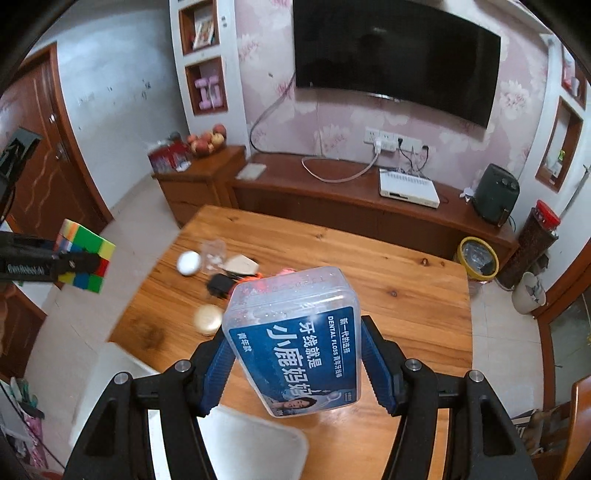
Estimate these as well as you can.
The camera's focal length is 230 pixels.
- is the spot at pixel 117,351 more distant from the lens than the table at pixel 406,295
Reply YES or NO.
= NO
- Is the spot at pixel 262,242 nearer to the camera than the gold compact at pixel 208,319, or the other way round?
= gold compact at pixel 208,319
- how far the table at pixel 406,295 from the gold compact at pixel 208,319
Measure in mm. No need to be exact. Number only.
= 333
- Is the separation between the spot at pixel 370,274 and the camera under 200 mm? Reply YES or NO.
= NO
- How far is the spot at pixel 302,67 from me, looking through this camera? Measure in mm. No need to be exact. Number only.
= 840
